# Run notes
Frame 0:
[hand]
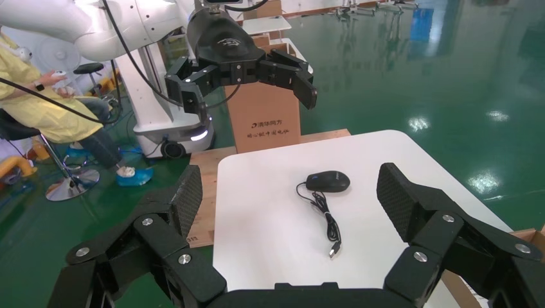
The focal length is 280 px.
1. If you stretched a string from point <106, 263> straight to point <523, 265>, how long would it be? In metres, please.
Going straight from point <106, 263> to point <523, 265> covers 0.125 metres.
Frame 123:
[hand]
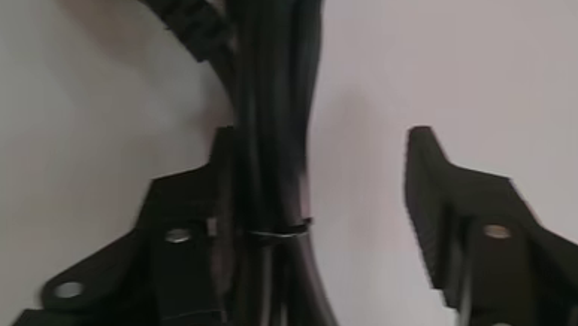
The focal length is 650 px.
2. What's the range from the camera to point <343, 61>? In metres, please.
From where the picture was taken, point <343, 61> is about 0.192 metres away.
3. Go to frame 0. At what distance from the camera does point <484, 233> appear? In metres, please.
Seen from the camera, point <484, 233> lies at a depth of 0.093 metres.
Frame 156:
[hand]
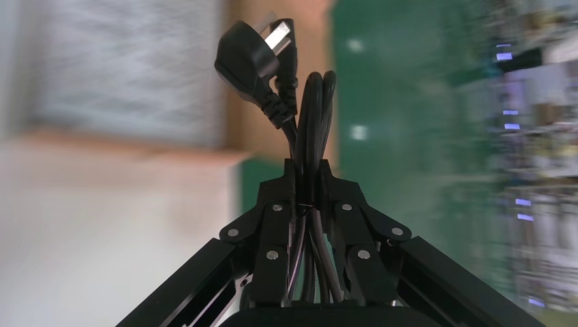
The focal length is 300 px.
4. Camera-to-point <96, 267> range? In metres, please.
Along the camera's viewing axis, point <96, 267> is 0.223 metres out.
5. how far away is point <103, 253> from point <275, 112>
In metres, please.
Between point <275, 112> and point <103, 253>, the distance is 0.183 metres.
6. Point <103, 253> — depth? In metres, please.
Relative to the camera, point <103, 253> sits at a depth of 0.227 metres.
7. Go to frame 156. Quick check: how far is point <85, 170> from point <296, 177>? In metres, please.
A string stretched from point <85, 170> to point <296, 177> would measure 0.179 metres.
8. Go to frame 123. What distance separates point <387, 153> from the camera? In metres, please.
Point <387, 153> has a depth from the camera of 0.200 metres.
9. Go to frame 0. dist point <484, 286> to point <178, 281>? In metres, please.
The segment joining point <484, 286> and point <178, 281> has a length of 0.100 metres.
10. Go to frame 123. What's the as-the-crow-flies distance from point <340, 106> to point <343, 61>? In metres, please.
A string stretched from point <340, 106> to point <343, 61> would measure 0.013 metres.
